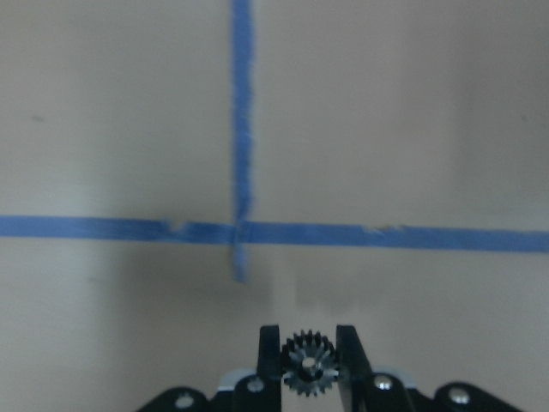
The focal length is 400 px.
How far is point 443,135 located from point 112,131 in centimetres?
16.0

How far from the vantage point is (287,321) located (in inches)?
8.02

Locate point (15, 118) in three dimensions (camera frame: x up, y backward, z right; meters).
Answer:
(0.043, -0.193, -0.129)

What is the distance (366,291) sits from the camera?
0.200 m

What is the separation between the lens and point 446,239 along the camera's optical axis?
0.196 meters

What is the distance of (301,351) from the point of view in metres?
0.147

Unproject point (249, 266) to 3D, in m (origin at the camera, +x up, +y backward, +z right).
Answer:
(-0.031, -0.200, -0.015)

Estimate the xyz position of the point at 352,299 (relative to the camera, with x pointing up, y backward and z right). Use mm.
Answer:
(-48, -201, 38)

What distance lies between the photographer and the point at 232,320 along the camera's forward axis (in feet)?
0.670

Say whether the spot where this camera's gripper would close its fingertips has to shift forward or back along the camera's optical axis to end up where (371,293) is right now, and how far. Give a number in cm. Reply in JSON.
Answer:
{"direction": "forward", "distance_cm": 4.0}

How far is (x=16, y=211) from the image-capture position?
0.199 meters

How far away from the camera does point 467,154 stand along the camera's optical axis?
191mm

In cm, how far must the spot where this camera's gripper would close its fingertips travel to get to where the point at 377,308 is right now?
5.7

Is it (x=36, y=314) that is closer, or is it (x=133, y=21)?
(x=133, y=21)

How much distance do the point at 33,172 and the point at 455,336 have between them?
229 mm

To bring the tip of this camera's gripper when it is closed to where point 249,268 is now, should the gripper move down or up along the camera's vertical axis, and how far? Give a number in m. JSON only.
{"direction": "up", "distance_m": 0.027}

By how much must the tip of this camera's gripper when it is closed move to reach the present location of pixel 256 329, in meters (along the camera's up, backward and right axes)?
(-0.005, -0.044, -0.023)

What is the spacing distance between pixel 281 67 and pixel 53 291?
162 mm

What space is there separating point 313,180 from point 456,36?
94mm

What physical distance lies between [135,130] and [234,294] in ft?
0.313

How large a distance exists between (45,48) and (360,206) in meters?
0.169

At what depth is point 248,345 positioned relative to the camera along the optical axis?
0.206 m

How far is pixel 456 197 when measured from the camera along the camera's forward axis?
0.636 feet
